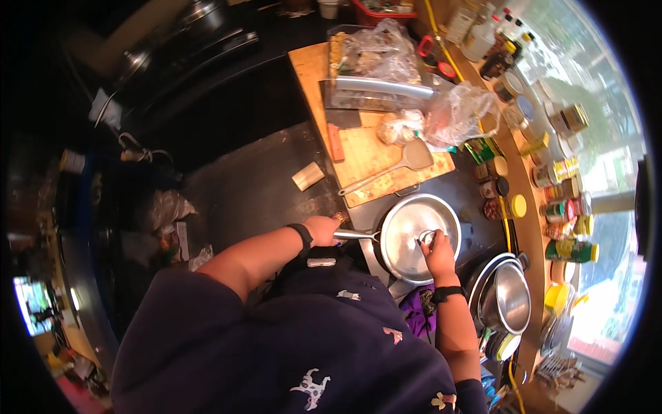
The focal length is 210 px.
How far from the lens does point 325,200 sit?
4.455ft

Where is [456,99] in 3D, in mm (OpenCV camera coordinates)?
(379, -324, 479)

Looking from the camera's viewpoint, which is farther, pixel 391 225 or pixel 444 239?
pixel 391 225

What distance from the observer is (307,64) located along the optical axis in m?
0.643

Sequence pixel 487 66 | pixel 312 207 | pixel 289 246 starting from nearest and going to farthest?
pixel 289 246 < pixel 487 66 < pixel 312 207

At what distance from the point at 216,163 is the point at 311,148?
702 millimetres

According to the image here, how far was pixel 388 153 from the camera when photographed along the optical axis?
2.053 ft

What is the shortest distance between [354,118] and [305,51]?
36.0 centimetres

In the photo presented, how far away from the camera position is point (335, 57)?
56.2cm

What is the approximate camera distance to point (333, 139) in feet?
1.971

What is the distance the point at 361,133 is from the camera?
2.061ft

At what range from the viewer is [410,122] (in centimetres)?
53.6

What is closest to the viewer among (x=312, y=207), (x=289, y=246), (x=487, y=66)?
(x=289, y=246)

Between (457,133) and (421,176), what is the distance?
0.619 ft

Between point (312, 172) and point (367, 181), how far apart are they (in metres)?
0.753

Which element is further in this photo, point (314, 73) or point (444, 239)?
point (314, 73)

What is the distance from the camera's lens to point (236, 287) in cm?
24.2

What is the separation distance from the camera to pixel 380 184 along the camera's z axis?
617mm

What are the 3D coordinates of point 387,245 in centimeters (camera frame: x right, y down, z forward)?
(19.5, 11.7, 66.2)

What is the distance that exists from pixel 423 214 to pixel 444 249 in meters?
0.179

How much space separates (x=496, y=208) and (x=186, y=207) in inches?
69.72

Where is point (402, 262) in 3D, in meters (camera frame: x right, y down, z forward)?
(0.232, 0.164, 0.614)
